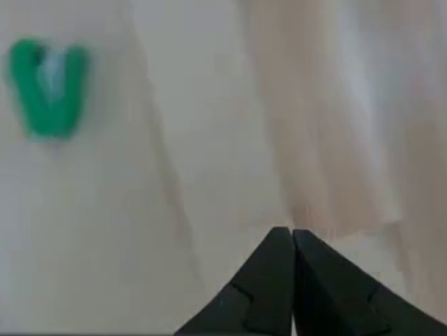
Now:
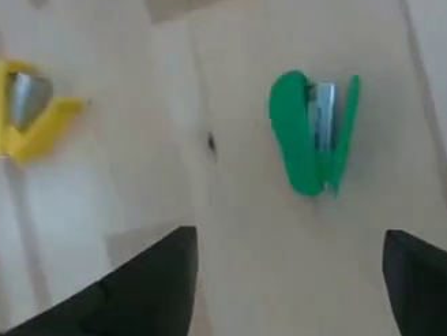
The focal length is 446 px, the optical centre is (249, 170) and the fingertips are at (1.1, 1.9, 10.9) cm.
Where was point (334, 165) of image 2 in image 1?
[59, 115]
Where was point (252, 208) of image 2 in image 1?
[2, 155]
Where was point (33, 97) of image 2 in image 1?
out of view
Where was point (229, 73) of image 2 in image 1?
out of view
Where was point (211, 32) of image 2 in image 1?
out of view
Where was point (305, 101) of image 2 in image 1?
[34, 65]
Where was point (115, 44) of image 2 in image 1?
out of view
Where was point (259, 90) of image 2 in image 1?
[1, 53]
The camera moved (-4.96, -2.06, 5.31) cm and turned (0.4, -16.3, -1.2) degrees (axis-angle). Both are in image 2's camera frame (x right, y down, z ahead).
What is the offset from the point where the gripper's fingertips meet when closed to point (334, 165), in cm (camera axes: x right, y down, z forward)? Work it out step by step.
Same point in image 1: (59, 115)
Lens distortion: small
Corrected for the turn = (59, 115) rotated by (-0.4, 16.3, 1.2) degrees = (197, 120)
Shift in x = 197 - 334 = -137 px
Pixels from centre = 197 - 249 = -52 px
Depth = (focal length × move right - pixels from centre × move ahead) / shift = (446 × (-4.96) - (-52) × 5.31) / (-137) = (-2212.16 - (-276.12)) / (-137) = -1936.04 / (-137) = 14.1 cm
Right of the camera = (x - centre x) × depth / focal length = (334 - 249) × 14.1 / 446 = 2.7 cm
Down from the camera = (y - centre y) × depth / focal length = (165 - 170) × 14.1 / 446 = -0.2 cm
Offset = (right, down, depth) - fingertips = (2.7, -0.2, 14.1) - (1.1, 1.9, 10.9) = (1.6, -2.1, 3.2) cm
Is that point where the fingertips would close? no
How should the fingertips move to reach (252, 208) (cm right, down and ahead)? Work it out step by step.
Same point in image 1: (2, 155)
Lens distortion: small
Corrected for the turn = (2, 155) rotated by (-0.4, 16.3, 1.2) degrees = (149, 156)
Shift in x = 149 - 252 = -103 px
Pixels from centre = 149 - 249 = -100 px
Depth = (focal length × move right - pixels from centre × move ahead) / shift = (446 × (-4.96) - (-100) × 5.31) / (-103) = (-2212.16 - (-531)) / (-103) = -1681.16 / (-103) = 16.3 cm
Right of the camera = (x - centre x) × depth / focal length = (252 - 249) × 16.3 / 446 = 0.1 cm
Down from the camera = (y - centre y) × depth / focal length = (208 - 170) × 16.3 / 446 = 1.4 cm
Offset = (right, down, depth) - fingertips = (0.1, 1.4, 16.3) - (1.1, 1.9, 10.9) = (-1.0, -0.5, 5.4) cm
Is that point where the fingertips would close? no
